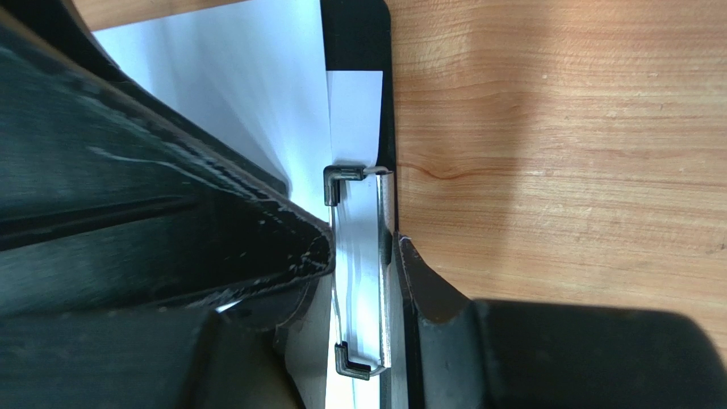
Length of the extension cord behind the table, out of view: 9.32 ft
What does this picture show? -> It shows a close view of black gripper parts near a metal clip and white sheets on a wood-grain surface.
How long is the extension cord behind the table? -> The extension cord is 9.32 ft long.
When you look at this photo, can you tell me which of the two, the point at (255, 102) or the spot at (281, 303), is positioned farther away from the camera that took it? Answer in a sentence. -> The point at (255, 102) is deeper.
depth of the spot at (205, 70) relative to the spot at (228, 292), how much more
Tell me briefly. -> 8.0 cm.
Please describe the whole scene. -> Black gripper parts reach in from the left and bottom of the view, close to a metal clip with dark corner pieces. White sheets lie around the clip, with a black strip beside them. Underneath is a surface with a light brown wood grain, which is clear on the right side.
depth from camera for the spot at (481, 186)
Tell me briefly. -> Close to 13.8 cm.
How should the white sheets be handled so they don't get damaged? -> Hold them gently and keep them flat so they don't crease or tear.
